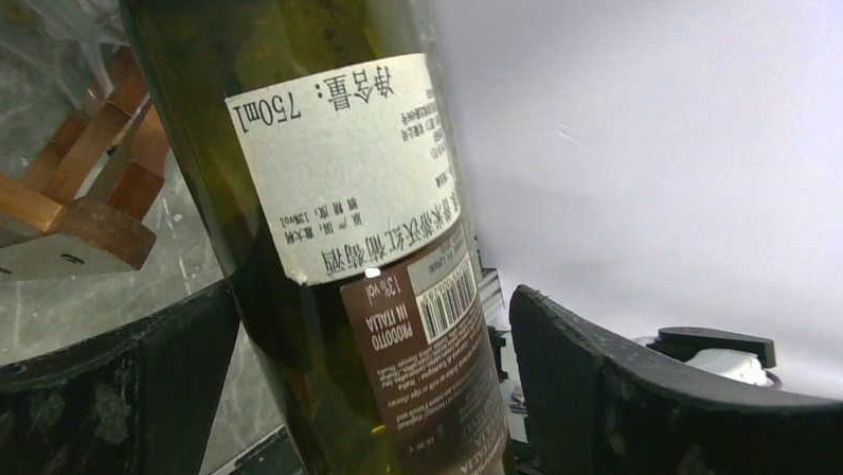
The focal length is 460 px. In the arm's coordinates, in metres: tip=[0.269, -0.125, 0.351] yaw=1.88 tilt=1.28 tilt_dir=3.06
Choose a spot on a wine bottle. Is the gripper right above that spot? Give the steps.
Wine bottle: pixel (280, 55)
Spot straight below the gripper: (45, 303)
Gap right in the picture ~ -0.062 m (measured in the arm's xy plane; from this camera angle, the point appears right of the landing spot)
Gap up in the picture ~ 0.043 m
Picture right, in the arm's axes = (cos(yaw), sin(yaw)) = (cos(1.88), sin(1.88)) = (-0.304, 0.953)
Picture up, in the arm's axes = (-sin(yaw), cos(yaw)) = (-0.953, -0.304)
Move = gap right * picture right + gap up * picture up = -0.062 * (-0.304, 0.953) + 0.043 * (-0.953, -0.304) = (-0.022, -0.072) m
Goal = tip + move = (0.269, -0.125) + (-0.022, -0.072) = (0.247, -0.197) m
Length of the move = sqrt((-0.022)**2 + (-0.072)**2) = 0.075 m
Lined up (within 0.02 m)? 0.075 >= 0.02, so no
